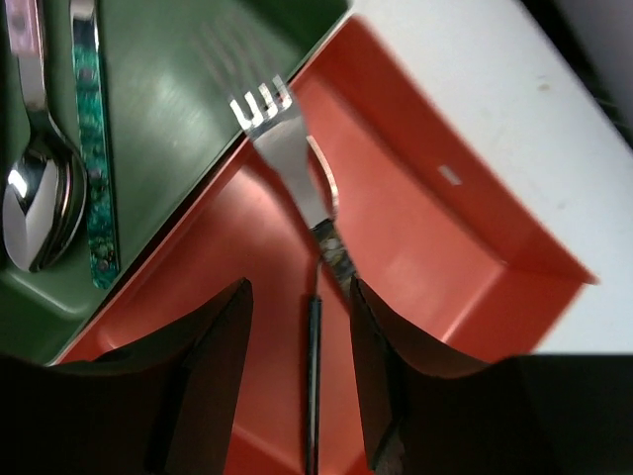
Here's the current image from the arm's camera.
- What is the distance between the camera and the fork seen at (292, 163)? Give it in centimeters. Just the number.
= 17.0
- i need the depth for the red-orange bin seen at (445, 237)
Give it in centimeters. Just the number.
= 25.2
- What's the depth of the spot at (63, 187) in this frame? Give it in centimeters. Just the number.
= 17.6
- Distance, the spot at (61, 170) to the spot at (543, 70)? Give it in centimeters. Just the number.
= 29.1
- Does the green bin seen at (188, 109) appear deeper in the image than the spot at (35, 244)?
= yes
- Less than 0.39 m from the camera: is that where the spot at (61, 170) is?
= yes
